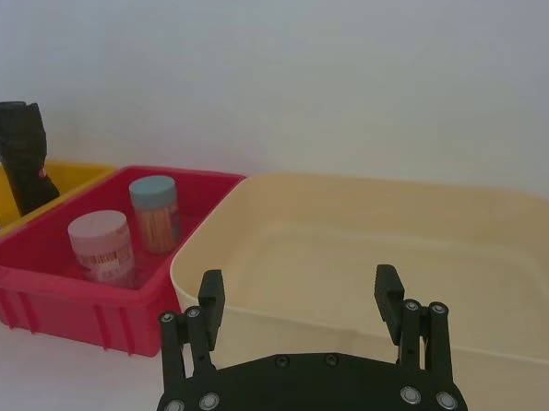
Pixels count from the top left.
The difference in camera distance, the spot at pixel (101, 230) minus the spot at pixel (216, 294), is 168 mm.
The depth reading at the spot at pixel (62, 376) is 290 mm.
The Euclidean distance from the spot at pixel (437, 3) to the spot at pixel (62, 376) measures 479 mm.
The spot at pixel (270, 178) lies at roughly 462 mm from the camera.
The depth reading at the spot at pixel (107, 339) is 305 mm.
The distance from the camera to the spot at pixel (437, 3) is 356 mm.
